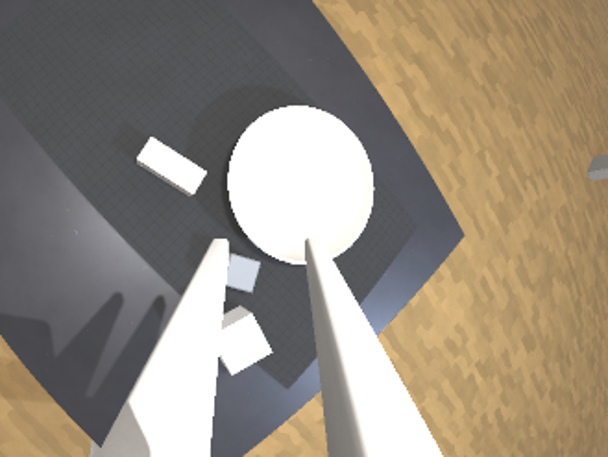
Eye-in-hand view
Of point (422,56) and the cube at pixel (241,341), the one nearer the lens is the cube at pixel (241,341).
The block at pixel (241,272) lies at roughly 0.383 meters from the camera.
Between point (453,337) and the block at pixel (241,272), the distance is 1.240 meters.
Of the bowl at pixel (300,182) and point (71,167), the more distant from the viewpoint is the bowl at pixel (300,182).
